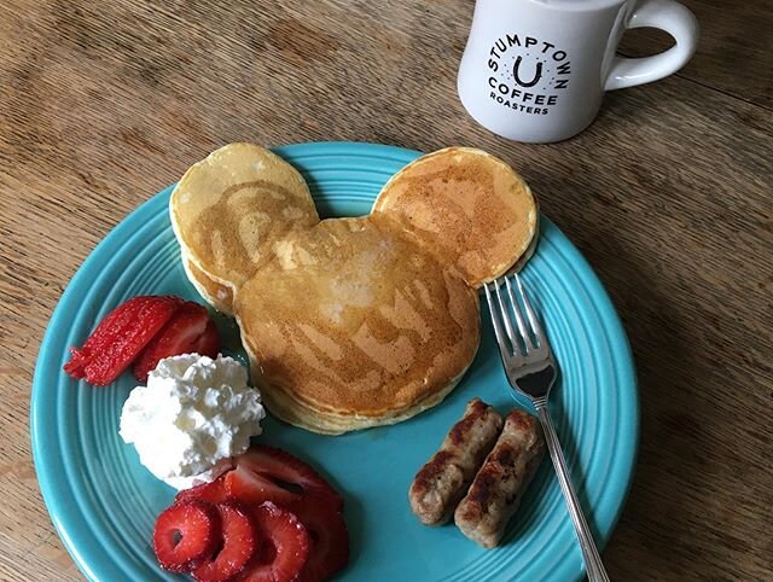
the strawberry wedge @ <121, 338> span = 5.7 centimeters
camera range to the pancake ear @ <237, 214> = 64.6 centimeters
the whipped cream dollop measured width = 5.7 centimeters
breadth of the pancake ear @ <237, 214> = 7.3 centimeters
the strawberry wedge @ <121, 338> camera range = 61.1 centimeters
